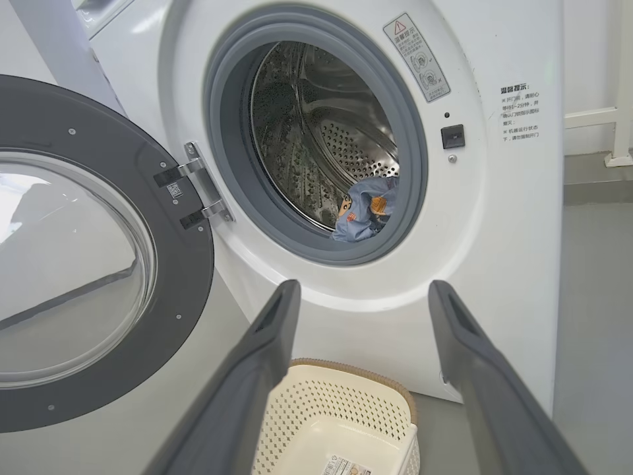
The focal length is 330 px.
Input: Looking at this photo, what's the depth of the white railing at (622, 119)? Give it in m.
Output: 0.788
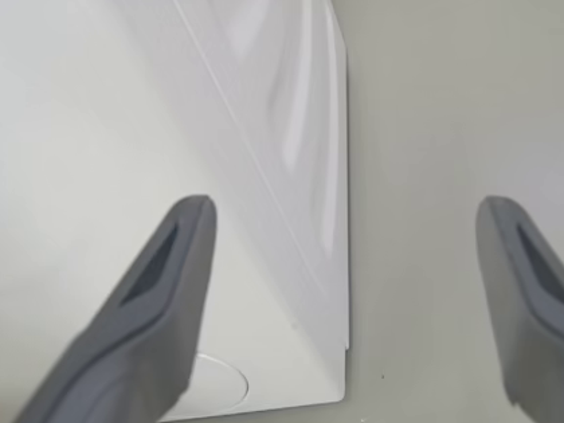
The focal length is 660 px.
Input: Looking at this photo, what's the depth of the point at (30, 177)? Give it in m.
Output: 0.308
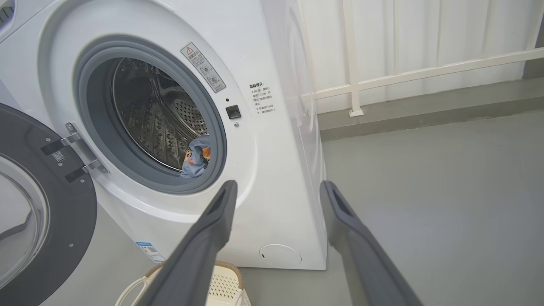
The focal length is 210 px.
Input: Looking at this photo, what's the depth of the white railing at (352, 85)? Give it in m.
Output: 1.054
